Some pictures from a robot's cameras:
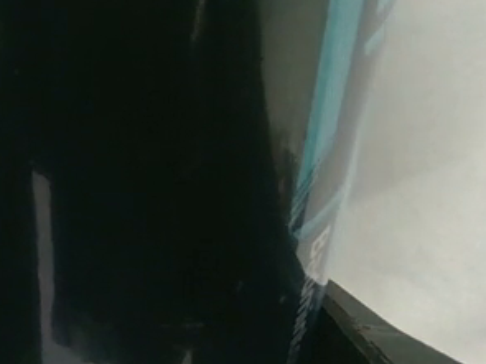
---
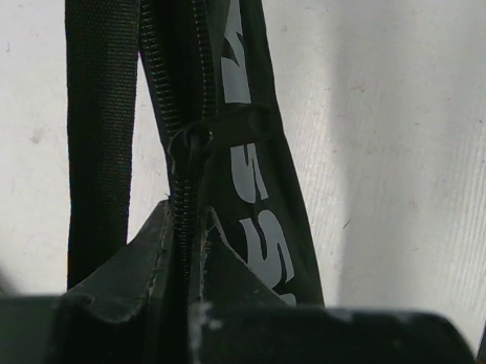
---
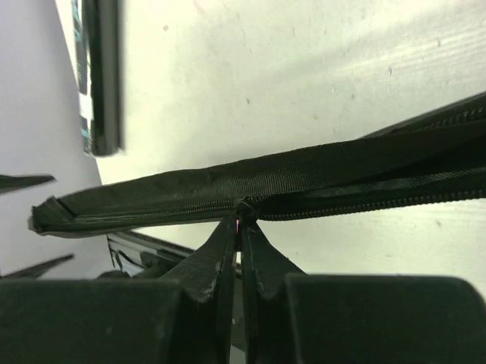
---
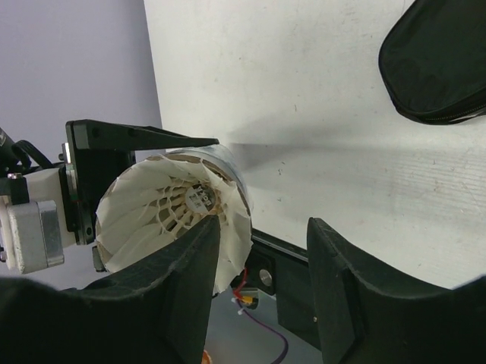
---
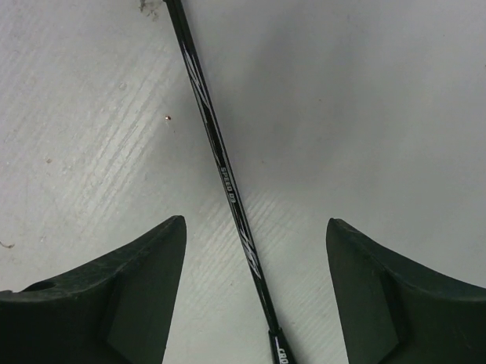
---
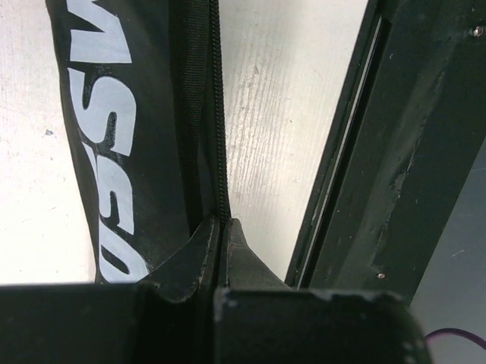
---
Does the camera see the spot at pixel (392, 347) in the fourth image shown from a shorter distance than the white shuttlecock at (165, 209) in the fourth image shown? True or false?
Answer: True
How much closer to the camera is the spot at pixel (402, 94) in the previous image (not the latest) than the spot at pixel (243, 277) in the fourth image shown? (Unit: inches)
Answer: 16.3
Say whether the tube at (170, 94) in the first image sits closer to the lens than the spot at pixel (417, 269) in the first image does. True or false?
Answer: True
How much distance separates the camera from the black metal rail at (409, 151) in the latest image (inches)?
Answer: 12.2
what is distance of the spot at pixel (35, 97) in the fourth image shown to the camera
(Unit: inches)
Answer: 24.1
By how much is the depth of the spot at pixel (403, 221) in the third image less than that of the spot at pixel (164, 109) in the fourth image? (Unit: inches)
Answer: 16.8
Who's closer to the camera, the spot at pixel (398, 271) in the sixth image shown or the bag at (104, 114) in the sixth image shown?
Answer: bag at (104, 114) in the sixth image shown
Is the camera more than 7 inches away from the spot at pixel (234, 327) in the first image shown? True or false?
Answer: False
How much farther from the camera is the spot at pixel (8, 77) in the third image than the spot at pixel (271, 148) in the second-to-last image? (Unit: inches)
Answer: 19.7
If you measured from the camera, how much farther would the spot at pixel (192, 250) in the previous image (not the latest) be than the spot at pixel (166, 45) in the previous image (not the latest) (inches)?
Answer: 1.3
